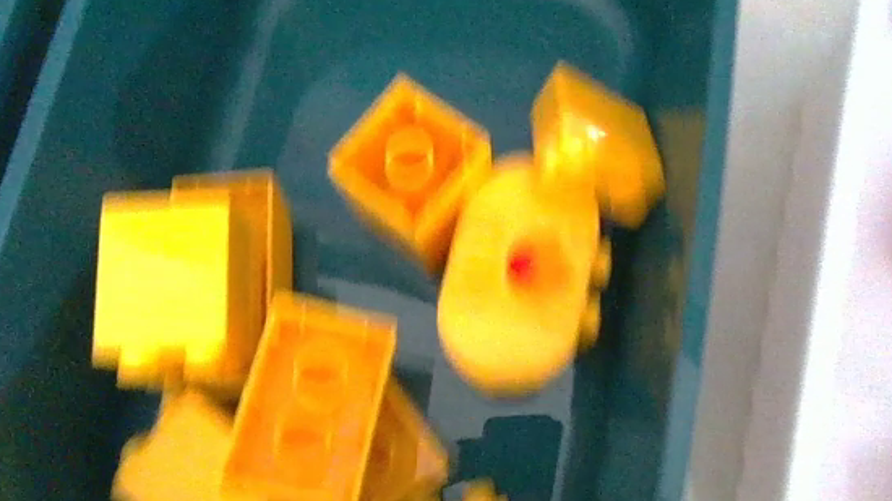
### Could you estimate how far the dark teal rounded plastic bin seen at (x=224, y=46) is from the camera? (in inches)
Around 8.4 inches.

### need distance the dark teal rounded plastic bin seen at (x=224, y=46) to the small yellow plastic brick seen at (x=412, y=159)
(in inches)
Around 3.7 inches.

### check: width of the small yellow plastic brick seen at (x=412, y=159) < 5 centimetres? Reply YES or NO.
YES.

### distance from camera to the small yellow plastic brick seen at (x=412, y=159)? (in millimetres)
Around 170 millimetres.

